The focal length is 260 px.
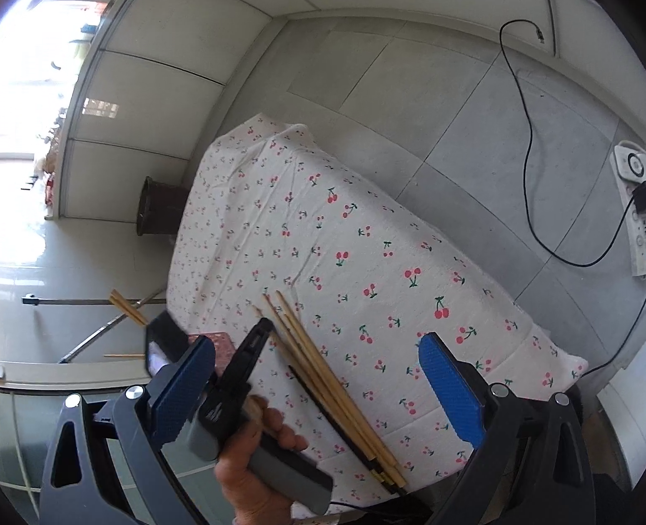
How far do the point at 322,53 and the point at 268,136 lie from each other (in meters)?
0.518

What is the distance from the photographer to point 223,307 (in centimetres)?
39.6

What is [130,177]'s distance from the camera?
0.897m

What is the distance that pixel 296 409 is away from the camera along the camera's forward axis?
0.913ft

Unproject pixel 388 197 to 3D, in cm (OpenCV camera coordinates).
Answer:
(6.9, -6.8, 25.8)

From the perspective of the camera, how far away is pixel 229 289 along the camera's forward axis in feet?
1.264

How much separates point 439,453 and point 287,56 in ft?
3.841

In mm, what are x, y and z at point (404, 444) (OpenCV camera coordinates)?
(77, 169, 186)

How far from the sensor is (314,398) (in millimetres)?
257

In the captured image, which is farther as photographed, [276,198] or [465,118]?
[465,118]

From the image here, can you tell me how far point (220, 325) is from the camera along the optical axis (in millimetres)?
406

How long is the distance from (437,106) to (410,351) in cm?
48.1

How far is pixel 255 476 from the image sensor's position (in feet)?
0.460

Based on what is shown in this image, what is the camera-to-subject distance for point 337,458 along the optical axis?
0.232m

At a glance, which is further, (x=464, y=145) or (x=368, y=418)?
(x=464, y=145)

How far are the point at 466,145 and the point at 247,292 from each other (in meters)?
0.458

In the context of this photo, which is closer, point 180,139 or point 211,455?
point 211,455
